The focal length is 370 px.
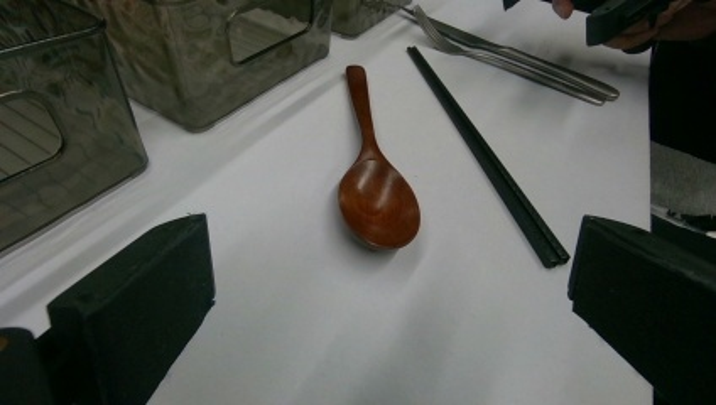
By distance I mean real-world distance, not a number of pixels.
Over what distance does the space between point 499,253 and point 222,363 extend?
0.141 m

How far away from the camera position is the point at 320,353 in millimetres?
147

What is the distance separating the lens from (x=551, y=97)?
31.4 cm

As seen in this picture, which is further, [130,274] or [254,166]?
[254,166]

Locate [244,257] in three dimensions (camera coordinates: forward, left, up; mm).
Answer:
(172, 54, -26)

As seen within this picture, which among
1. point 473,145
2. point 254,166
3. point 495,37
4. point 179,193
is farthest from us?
point 495,37

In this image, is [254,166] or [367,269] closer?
[367,269]

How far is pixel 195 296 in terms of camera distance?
7.8 centimetres

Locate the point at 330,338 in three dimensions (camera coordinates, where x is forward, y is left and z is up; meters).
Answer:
(0.151, 0.012, -0.056)

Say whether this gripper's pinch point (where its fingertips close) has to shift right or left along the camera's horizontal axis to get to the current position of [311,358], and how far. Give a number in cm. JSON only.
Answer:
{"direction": "left", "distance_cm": 2.8}

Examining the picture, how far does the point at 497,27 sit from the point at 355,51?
181 mm

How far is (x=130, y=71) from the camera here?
0.710 ft

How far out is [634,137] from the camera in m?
0.286

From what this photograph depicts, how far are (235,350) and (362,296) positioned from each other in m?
0.057

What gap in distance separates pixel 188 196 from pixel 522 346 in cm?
17.7

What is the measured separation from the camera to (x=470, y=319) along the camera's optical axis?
6.48 inches

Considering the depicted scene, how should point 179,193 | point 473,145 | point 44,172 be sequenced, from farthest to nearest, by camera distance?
1. point 473,145
2. point 179,193
3. point 44,172

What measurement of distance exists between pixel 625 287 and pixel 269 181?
0.172 m

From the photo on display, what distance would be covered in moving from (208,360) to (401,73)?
0.258 m

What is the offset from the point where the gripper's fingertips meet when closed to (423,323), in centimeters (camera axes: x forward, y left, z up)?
(4.7, -1.9, -4.5)

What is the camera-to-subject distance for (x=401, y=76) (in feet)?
1.002

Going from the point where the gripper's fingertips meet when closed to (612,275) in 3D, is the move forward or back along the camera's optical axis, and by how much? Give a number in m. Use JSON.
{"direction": "back", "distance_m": 0.040}

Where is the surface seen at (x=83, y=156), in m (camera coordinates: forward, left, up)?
(0.167, 0.126, 0.021)

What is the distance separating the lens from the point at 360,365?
14.6 centimetres

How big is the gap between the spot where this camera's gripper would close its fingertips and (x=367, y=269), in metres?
0.067

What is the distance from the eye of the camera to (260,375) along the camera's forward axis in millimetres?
138
